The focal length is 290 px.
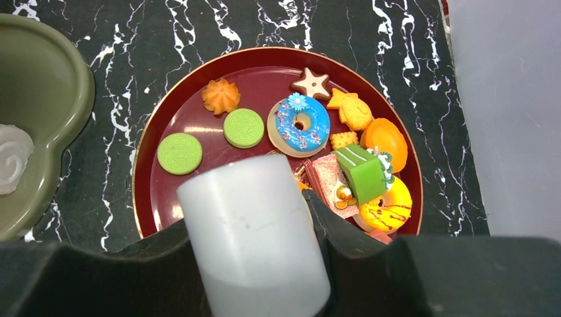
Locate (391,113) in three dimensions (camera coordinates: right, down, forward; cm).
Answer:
(13.1, -5.6, 33.7)

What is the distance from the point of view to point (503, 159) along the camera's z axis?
369 millimetres

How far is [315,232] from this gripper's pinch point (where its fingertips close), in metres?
0.062

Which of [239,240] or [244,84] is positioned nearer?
[239,240]

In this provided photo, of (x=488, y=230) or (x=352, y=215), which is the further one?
(x=488, y=230)

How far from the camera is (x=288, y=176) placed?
9.3 cm

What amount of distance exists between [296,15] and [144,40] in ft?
0.636

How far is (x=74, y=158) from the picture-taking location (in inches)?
11.14

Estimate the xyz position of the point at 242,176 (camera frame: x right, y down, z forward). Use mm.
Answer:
(-11, 4, 84)

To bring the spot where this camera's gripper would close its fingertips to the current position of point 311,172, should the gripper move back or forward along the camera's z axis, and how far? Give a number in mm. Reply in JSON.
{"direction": "forward", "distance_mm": 151}

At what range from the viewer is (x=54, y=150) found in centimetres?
27.0

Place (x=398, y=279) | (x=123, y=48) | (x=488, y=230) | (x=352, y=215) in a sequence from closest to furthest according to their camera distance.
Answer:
(x=398, y=279)
(x=352, y=215)
(x=123, y=48)
(x=488, y=230)

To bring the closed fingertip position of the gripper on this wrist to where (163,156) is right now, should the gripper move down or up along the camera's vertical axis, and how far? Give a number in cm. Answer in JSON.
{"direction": "up", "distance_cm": 2.3}

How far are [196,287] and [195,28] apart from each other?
1.116 ft

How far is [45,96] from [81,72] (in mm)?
43

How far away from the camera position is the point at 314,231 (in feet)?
0.299

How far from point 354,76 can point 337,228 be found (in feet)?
0.946

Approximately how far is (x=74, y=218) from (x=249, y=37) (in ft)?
0.905

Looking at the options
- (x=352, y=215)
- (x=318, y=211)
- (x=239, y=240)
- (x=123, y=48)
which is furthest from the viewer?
(x=123, y=48)

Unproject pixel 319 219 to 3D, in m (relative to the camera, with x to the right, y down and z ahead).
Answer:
(0.013, 0.020, 0.099)

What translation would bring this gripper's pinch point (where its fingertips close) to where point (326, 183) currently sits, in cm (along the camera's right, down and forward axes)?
(5.3, 0.5, 13.6)

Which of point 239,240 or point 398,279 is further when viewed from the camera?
point 239,240

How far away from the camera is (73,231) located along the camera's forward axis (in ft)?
0.873

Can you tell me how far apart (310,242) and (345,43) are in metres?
0.357

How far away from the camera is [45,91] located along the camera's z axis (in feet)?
0.946

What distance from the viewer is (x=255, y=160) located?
8.8 centimetres

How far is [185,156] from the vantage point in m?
0.292
